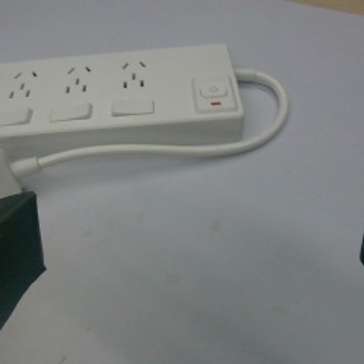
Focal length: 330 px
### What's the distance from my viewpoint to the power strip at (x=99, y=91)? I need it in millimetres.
Somewhere near 244 millimetres.

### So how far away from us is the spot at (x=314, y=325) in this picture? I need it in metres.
Close to 0.170 metres.

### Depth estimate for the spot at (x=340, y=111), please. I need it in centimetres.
Depth: 25.4 centimetres.

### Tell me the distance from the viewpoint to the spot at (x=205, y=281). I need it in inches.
Approximately 7.3 inches.

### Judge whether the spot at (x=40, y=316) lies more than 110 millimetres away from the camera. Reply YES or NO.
YES

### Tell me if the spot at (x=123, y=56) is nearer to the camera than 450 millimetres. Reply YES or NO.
YES

